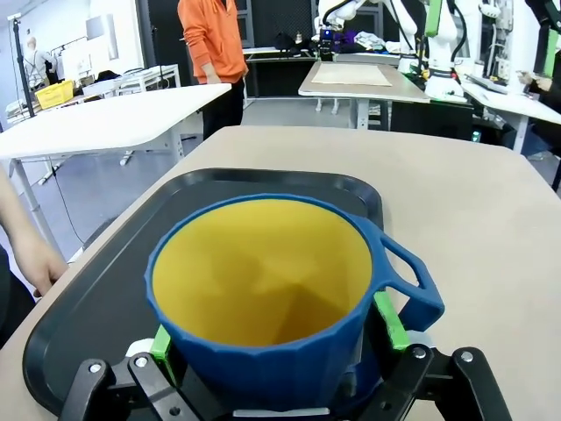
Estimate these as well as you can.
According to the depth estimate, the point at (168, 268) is 0.11 m from the camera.
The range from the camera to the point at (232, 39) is 1.65 m.
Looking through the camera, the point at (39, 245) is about 0.32 m away.
